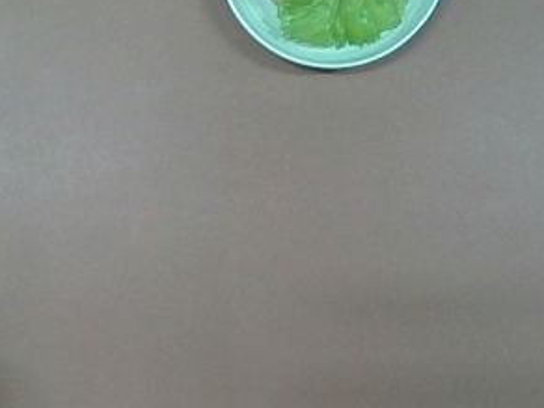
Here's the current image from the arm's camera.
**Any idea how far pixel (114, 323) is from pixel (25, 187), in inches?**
roughly 5.8 in

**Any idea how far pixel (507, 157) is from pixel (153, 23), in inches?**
roughly 13.4 in

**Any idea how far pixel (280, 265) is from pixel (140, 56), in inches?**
roughly 8.8 in

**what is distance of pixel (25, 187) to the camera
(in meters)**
roughly 0.646 m

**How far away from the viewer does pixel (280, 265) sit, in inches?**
roughly 26.1 in

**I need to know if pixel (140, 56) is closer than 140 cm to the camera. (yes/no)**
yes

